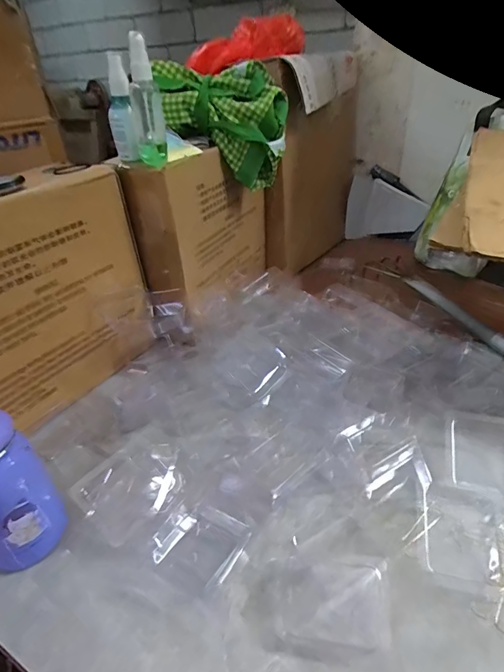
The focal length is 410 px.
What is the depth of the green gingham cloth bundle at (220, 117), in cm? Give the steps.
Edges: (162, 110), (288, 110)
Actual size ≈ 18.8 cm
Apparent size = 288 - 162 = 126 px
Distance from the camera = focal length · actual size / apparent size = 410 · 18.8 / 126 = 61.2 cm
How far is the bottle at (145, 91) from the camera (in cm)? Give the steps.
Edges: (133, 30), (157, 167)
Actual size ≈ 16.9 cm
Apparent size = √((157 - 133)² + (167 - 30)²) = 139 px
Distance from the camera = focal length · actual size / apparent size = 410 · 16.9 / 139 = 49.8 cm
